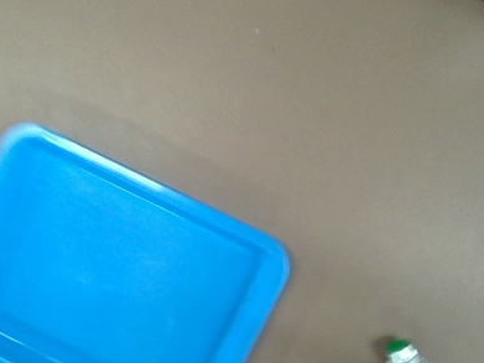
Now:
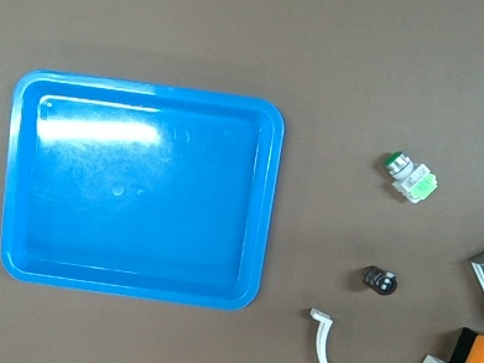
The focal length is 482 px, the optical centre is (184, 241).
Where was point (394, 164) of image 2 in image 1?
[396, 355]
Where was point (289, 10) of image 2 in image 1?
[335, 147]
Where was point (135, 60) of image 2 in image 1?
[150, 144]
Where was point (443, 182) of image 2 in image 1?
out of view
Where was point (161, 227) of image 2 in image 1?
[120, 332]
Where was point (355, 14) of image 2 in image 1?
[407, 176]
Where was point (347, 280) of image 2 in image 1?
out of view
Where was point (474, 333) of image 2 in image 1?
out of view
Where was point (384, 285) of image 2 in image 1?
out of view
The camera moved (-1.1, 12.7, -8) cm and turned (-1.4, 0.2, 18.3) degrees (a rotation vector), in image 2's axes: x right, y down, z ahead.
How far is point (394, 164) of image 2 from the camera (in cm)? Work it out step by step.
In image 1: (396, 355)
Lens distortion: small
With the camera's turn undone = (396, 355) rotated by (1.4, -0.2, -18.3) degrees = (416, 271)
Shift in y = 271 − 164 = 107 px
Pixels from centre = 271 − 241 = 30 px
Depth = (focal length × move down − pixels from centre × move ahead) / shift = (482 × 12.7 − 30 × (-8)) / 107 = (6121.4 − (-240)) / 107 = 6361.4 / 107 = 59.5 cm
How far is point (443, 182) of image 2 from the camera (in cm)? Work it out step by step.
In image 1: out of view, so can't triangulate
Estimated depth ≈ 61.1 cm
